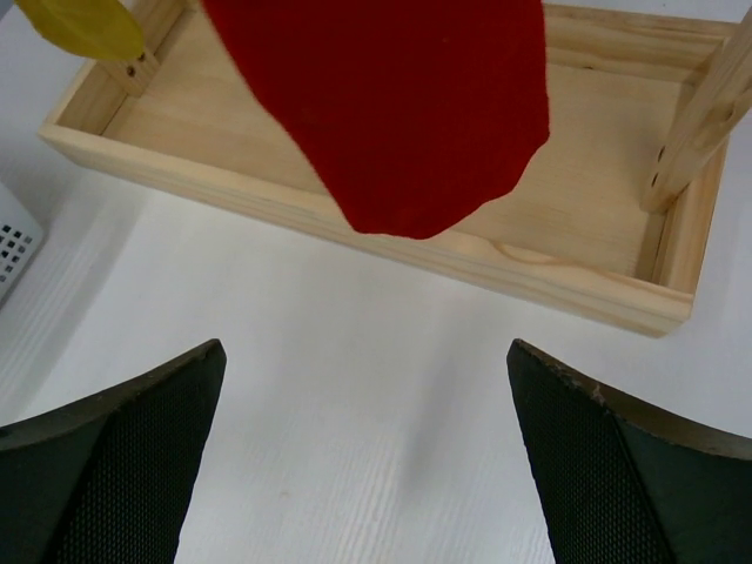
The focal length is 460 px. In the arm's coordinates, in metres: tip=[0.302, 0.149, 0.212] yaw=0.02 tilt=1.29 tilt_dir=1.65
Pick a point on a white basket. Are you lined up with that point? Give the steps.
White basket: at (21, 234)
Going straight down, the gripper lands at: (420, 424)
Gap right in the image ≈ -0.359 m
Gap up in the image ≈ 0.170 m
Image right, in the arm's axes = (cos(yaw), sin(yaw)) = (cos(0.02), sin(0.02)) = (1.000, 0.020)
Image up, in the arm's axes = (-sin(yaw), cos(yaw)) = (-0.020, 1.000)
Move = gap right * image right + gap up * image up = -0.359 * (1.000, 0.020) + 0.170 * (-0.020, 1.000) = (-0.362, 0.163) m
New position = tip + move = (0.302, 0.149) + (-0.362, 0.163) = (-0.060, 0.312) m
Distance to move = sqrt((-0.362)^2 + 0.163^2) = 0.397 m
Lined up (within 0.02 m)? 0.397 >= 0.02, so no
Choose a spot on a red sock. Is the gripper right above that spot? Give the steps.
Red sock: at (411, 100)
Going straight down, the gripper lands at: (420, 424)
Gap right in the image ≈ 0.023 m
Gap up in the image ≈ 0.047 m
Image right, in the arm's axes = (cos(yaw), sin(yaw)) = (cos(0.02), sin(0.02)) = (1.000, 0.020)
Image up, in the arm's axes = (-sin(yaw), cos(yaw)) = (-0.020, 1.000)
Move = gap right * image right + gap up * image up = 0.023 * (1.000, 0.020) + 0.047 * (-0.020, 1.000) = (0.022, 0.047) m
New position = tip + move = (0.302, 0.149) + (0.022, 0.047) = (0.324, 0.196) m
Distance to move = sqrt(0.022^2 + 0.047^2) = 0.052 m
Lined up (within 0.02 m)? 0.052 >= 0.02, so no
